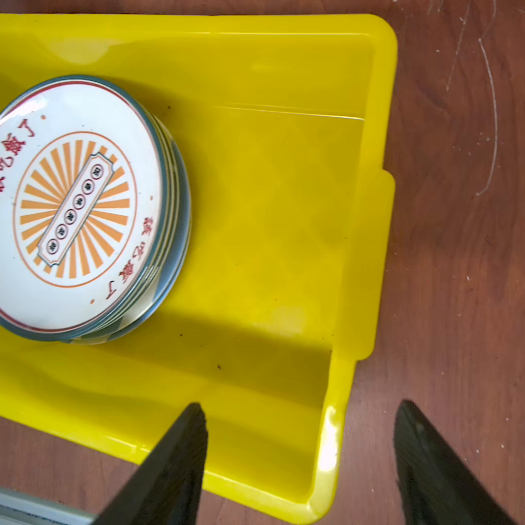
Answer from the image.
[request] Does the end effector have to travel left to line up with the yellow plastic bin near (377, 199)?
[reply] no
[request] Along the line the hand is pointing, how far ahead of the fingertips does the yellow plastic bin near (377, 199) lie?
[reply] about 95 mm
